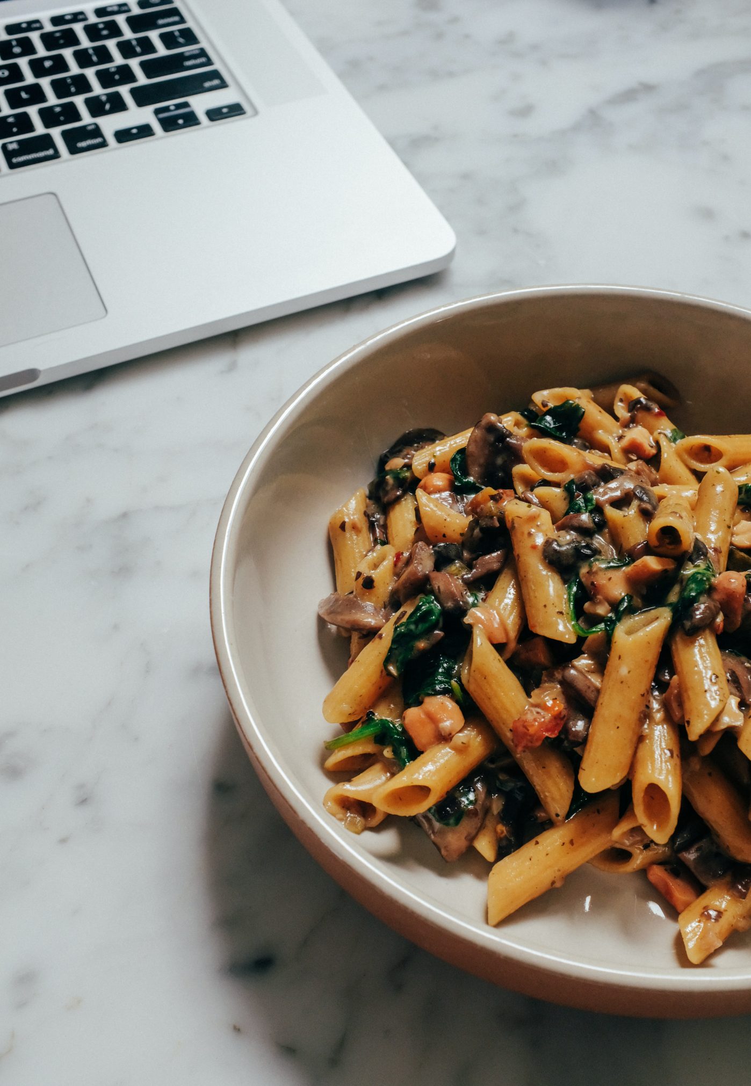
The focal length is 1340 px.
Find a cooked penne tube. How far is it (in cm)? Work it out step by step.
Position in the image: (503, 714)
Edges: (473, 631), (567, 811)
Apparent span = √((567 − 473)² + (811 − 631)²) = 203 px
Actual span ≈ 5.4 cm
Depth = focal length × actual span / apparent span = 1340 × 5.4 / 203 = 35.6 cm
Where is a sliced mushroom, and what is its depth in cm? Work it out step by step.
Position in the image: (460, 831)
Edges: (436, 847), (487, 796)
Apparent span = √((487 − 436)² + (847 − 796)²) = 72 px
Actual span ≈ 1.9 cm
Depth = focal length × actual span / apparent span = 1340 × 1.9 / 72 = 35.4 cm
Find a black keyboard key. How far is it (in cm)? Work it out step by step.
Position in the image: (177, 87)
Edges: (132, 96), (223, 78)
Apparent span = √((223 − 132)² + (96 − 78)²) = 93 px
Actual span ≈ 3.8 cm
Depth = focal length × actual span / apparent span = 1340 × 3.8 / 93 = 54.8 cm
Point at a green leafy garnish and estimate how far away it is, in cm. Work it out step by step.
Position in the image: (381, 736)
Edges: (324, 743), (413, 743)
Apparent span = 413 − 324 = 89 px
Actual span ≈ 2.4 cm
Depth = focal length × actual span / apparent span = 1340 × 2.4 / 89 = 36.1 cm
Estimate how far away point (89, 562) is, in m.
0.445
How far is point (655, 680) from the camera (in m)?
0.362
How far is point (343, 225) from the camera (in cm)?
51.5
